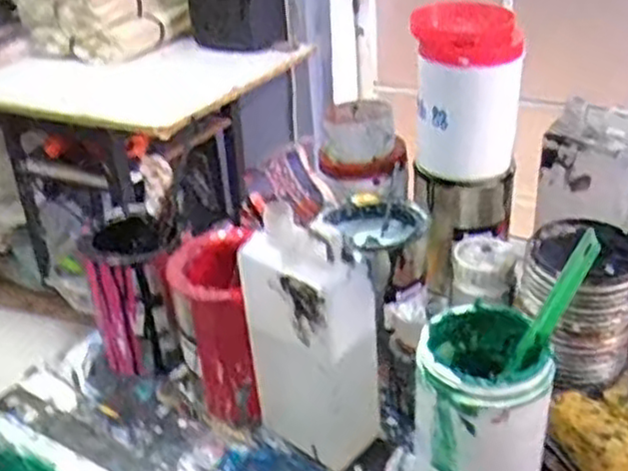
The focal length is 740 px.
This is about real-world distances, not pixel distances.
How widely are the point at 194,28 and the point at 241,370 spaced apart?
1.69 m

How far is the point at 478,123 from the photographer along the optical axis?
73.5 centimetres

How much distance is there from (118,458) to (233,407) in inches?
4.51

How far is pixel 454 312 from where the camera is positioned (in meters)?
0.59

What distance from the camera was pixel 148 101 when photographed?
2035 mm

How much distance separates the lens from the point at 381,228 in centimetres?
74.6

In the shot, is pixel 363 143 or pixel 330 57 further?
pixel 330 57

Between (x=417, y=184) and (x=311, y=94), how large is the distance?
1546 mm

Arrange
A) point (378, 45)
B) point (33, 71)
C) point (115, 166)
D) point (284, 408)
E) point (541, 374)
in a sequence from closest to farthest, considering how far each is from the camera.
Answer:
point (541, 374) < point (284, 408) < point (115, 166) < point (33, 71) < point (378, 45)

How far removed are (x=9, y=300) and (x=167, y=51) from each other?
1.01m

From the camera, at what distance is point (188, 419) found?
721 millimetres

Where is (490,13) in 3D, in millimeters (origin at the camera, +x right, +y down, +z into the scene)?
(179, -225, 745)

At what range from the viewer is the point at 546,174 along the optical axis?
0.76 meters

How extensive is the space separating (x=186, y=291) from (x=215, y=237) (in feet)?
0.25

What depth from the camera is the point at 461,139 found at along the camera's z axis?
749 mm

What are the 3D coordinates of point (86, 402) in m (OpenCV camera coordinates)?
(-0.229, 0.168, 0.758)

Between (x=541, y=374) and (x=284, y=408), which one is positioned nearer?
(x=541, y=374)

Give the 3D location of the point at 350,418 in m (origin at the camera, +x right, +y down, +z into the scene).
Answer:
(0.031, 0.154, 0.623)

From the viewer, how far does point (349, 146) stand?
2.655 ft

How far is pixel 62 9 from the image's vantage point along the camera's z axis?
2048 millimetres

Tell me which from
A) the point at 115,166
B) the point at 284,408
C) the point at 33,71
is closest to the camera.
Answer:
the point at 284,408

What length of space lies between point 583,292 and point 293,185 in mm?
310
